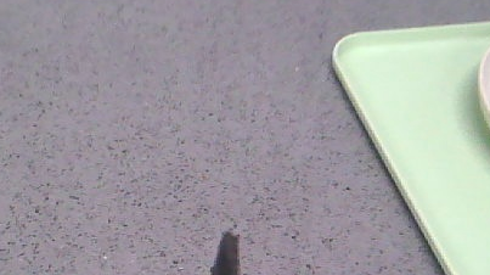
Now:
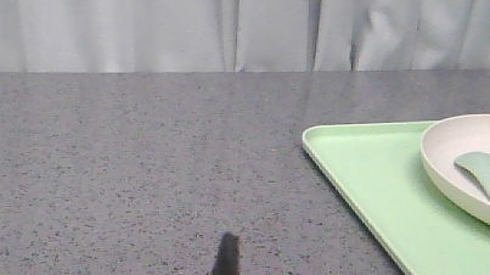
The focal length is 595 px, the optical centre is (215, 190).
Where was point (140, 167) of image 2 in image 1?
[136, 100]
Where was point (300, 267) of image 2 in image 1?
[321, 256]
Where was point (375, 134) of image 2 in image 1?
[421, 40]
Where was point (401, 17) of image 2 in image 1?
out of view
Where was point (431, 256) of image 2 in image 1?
[477, 238]
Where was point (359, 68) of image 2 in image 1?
out of view
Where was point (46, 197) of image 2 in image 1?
[25, 151]
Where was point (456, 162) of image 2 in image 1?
out of view
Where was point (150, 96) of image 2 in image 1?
out of view
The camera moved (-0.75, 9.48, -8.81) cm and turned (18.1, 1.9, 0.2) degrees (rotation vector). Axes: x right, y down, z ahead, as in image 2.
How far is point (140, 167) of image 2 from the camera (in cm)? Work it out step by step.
In image 1: (136, 100)
Lens distortion: small
Corrected for the turn = (136, 100) rotated by (-18.1, -1.9, -0.2) degrees = (115, 290)
Disparity in y = 290 - 167 = 123 px
Pixels from centre = 290 - 190 = 100 px
Depth = (focal length * move down - pixels from centre * move ahead) / disparity = (595 * 9.48 - 100 * (-8.81)) / 123 = (5640.6 - (-881)) / 123 = 6521.6 / 123 = 53.0 cm
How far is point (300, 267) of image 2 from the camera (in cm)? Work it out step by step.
In image 1: (321, 256)
Lens distortion: small
Corrected for the turn = (321, 256) rotated by (-18.1, -1.9, -0.2) degrees = (310, 459)
Disparity in y = 459 - 267 = 192 px
Pixels from centre = 459 - 190 = 269 px
Depth = (focal length * move down - pixels from centre * move ahead) / disparity = (595 * 9.48 - 269 * (-8.81)) / 192 = (5640.6 - (-2369.89)) / 192 = 8010.49 / 192 = 41.7 cm
